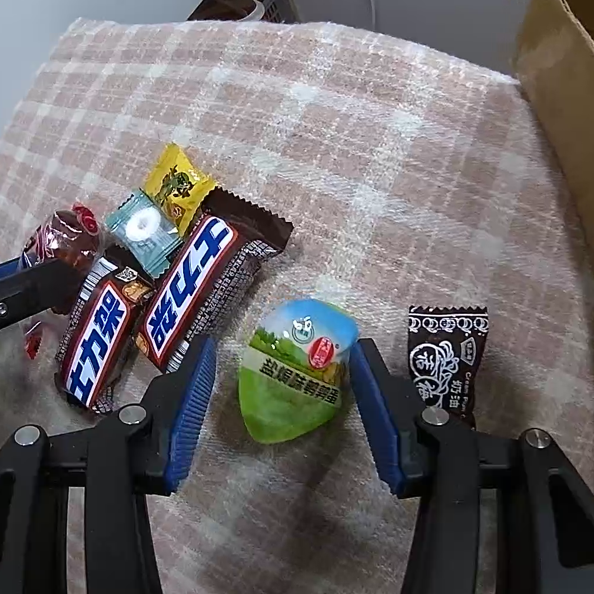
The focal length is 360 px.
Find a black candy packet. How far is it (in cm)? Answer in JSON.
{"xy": [445, 359], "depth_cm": 10.6}
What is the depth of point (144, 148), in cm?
17.4
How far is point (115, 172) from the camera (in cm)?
17.7
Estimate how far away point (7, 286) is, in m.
0.112
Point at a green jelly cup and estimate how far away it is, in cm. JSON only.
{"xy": [289, 383], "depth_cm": 11.0}
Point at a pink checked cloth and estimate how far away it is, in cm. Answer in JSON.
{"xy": [364, 117], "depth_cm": 14.3}
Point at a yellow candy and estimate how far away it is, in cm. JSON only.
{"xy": [178, 185], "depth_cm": 15.0}
